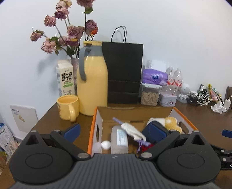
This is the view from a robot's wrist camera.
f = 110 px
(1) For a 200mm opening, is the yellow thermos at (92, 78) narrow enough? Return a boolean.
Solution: True
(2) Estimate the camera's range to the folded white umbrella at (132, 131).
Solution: About 268mm.
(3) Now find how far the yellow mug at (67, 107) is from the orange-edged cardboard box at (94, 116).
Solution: About 137mm.
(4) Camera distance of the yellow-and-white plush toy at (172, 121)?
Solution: About 336mm.
